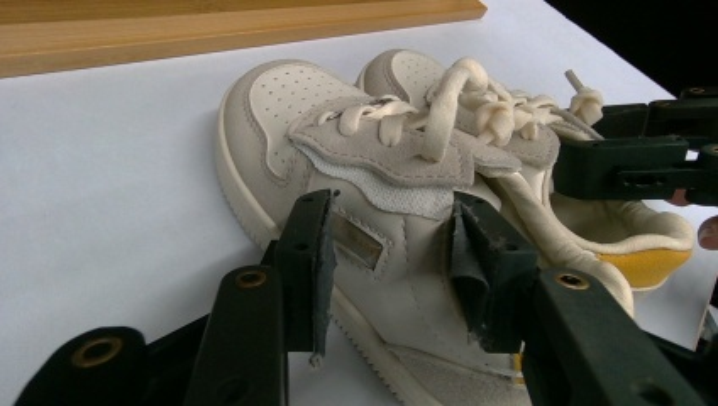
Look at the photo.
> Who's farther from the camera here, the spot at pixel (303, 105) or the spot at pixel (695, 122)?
the spot at pixel (695, 122)
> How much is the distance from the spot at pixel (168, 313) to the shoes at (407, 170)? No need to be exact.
around 9 cm
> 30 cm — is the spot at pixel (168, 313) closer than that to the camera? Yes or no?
yes
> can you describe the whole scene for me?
a pair of cream and light grey sneakers with thick laces sits on a white surface, with a bit of yellow near the heels. black gripper jaws are around the nearer shoe, and another black gripper reaches in from the right. there's a light wooden piece along the top left.
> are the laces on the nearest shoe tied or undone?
they look tied
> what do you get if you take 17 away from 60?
60 minus 17 is 43.
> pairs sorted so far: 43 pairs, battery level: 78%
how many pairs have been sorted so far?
43 pairs
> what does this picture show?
it shows black robot grippers around a pair of off-white sneakers on a white table.
